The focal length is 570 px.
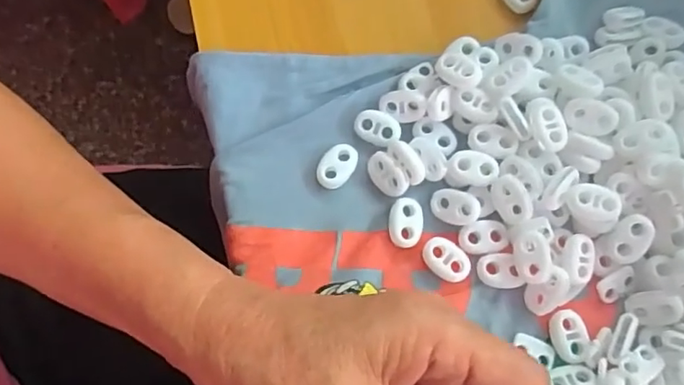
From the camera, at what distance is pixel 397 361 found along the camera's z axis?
189mm

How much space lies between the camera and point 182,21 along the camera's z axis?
895 mm

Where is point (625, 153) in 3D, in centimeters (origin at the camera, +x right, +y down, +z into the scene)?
(12.5, -1.7, 25.2)

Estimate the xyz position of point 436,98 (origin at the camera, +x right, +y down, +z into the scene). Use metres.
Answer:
(0.044, -0.044, 0.265)

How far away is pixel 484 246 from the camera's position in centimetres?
25.9

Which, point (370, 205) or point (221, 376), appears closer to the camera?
point (221, 376)

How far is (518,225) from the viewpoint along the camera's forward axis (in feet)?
0.840

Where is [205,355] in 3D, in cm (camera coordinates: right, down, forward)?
(-4.8, 5.7, 20.0)

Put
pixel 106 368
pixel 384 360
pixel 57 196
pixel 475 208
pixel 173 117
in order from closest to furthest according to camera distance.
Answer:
1. pixel 384 360
2. pixel 57 196
3. pixel 475 208
4. pixel 106 368
5. pixel 173 117

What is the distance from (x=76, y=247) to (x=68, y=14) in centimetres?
81.6

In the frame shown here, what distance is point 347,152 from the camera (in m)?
0.270

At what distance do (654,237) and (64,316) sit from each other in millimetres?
349

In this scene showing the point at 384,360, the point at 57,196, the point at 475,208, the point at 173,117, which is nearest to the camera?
the point at 384,360

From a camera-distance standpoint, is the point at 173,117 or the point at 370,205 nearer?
the point at 370,205

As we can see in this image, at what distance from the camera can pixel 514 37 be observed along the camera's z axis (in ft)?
0.895

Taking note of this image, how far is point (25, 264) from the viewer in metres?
0.244

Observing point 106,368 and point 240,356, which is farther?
point 106,368

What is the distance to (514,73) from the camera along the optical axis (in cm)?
26.4

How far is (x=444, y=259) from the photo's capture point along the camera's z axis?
0.256m

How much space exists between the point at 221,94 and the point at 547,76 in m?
0.156

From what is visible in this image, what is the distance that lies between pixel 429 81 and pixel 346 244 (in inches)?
3.53

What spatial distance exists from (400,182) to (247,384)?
11.6 cm

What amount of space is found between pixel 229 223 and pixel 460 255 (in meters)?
0.107
